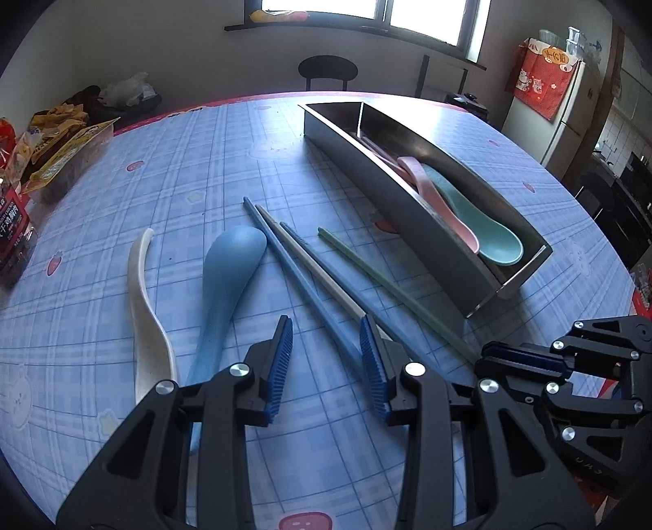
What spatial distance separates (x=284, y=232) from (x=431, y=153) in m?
0.17

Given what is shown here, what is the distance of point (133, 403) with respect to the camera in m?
0.09

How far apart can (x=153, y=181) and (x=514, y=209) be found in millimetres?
342

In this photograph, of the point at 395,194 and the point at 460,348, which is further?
the point at 395,194

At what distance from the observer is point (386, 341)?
96mm

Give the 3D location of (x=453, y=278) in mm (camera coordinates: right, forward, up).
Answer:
(80, 142, -10)

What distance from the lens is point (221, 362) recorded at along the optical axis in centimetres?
11.5

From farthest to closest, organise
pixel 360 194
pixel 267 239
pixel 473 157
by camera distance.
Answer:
pixel 473 157 > pixel 360 194 > pixel 267 239

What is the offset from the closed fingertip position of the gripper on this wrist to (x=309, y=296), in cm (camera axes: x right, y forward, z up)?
(-0.9, 1.3, 1.5)

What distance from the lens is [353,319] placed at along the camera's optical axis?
139 mm

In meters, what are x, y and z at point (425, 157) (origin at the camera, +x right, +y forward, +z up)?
(0.102, 0.228, 0.106)

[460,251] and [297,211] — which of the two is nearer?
[460,251]

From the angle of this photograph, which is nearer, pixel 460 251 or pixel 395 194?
pixel 460 251

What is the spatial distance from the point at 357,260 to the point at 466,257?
6.9cm

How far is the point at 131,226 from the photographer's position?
169 millimetres

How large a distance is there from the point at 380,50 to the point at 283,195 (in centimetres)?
129.3

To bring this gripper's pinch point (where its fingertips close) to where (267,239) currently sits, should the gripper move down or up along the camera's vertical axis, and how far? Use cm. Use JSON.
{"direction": "up", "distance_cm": 5.0}

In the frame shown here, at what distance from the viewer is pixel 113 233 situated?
0.16 metres

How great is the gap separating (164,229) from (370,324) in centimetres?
17.0

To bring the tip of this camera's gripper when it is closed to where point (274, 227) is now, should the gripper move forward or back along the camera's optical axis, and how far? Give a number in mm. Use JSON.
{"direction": "forward", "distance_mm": 44}

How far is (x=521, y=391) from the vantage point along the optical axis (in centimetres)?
8.3

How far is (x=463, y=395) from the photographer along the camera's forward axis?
0.07m

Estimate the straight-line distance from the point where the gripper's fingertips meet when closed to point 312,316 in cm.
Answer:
1.1

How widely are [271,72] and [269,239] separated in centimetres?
112.2

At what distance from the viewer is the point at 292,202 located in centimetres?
19.8

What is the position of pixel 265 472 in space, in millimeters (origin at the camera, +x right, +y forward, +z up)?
(-28, 83, -98)

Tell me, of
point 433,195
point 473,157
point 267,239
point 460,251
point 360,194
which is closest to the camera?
point 460,251
